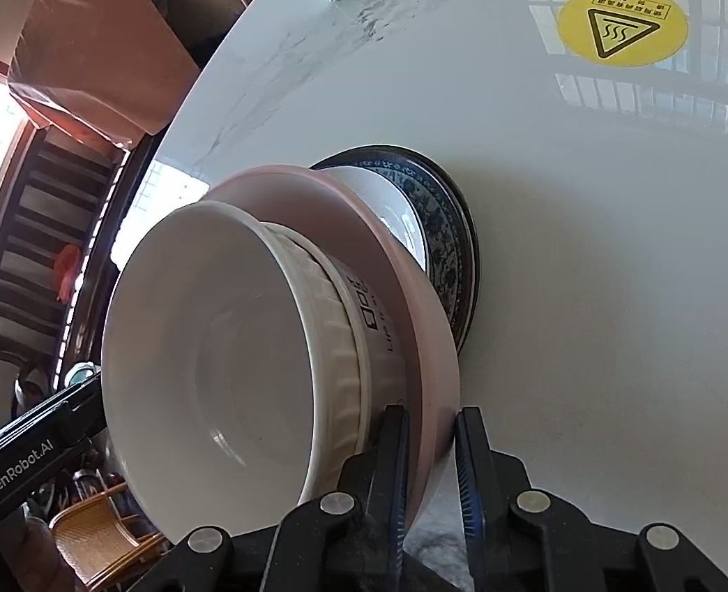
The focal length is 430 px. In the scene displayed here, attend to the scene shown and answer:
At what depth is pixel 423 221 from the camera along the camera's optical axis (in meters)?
0.216

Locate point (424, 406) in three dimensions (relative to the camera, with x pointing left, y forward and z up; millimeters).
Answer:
(-15, 107, -28)

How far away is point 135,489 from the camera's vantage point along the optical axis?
0.132 m

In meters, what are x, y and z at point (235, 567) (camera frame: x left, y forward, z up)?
(0.026, 0.066, -0.049)

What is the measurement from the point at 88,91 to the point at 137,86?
0.258 m

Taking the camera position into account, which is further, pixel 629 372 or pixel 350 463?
pixel 629 372

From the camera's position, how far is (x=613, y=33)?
0.216 m

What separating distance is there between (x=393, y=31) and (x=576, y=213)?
25.1 centimetres

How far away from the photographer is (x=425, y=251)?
0.210 meters

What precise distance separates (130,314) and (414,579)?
20.5 centimetres

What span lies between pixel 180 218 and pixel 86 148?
9.136 feet

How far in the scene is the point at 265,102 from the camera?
1.389 ft

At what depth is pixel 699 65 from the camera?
177 mm

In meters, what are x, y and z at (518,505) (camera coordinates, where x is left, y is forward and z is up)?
(-0.029, 0.072, -0.040)

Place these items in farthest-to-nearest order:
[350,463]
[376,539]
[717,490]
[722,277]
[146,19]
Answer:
[146,19] → [722,277] → [717,490] → [350,463] → [376,539]

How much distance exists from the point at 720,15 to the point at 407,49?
0.253m

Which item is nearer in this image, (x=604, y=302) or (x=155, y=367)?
(x=155, y=367)

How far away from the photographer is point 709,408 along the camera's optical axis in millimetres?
146

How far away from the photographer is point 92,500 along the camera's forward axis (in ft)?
3.107

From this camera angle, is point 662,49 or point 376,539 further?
point 662,49

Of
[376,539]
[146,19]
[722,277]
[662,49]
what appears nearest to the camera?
[376,539]

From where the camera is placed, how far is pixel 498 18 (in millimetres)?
274

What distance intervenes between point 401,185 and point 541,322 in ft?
0.345
